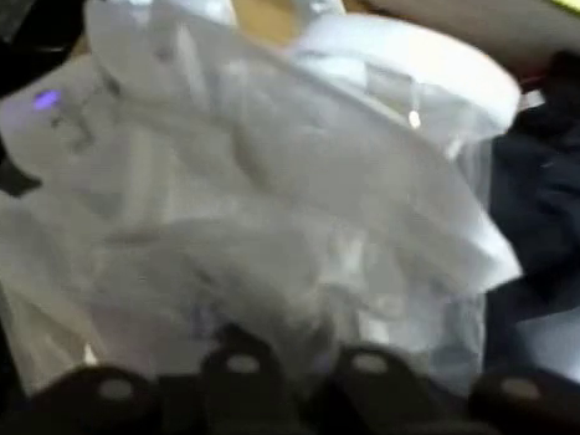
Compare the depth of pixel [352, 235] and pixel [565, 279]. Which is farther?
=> It's pixel [565, 279].
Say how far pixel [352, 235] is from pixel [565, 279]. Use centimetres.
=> Around 47.5 cm, point to point.
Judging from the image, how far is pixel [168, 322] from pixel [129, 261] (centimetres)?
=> It comes to 1.2 cm.
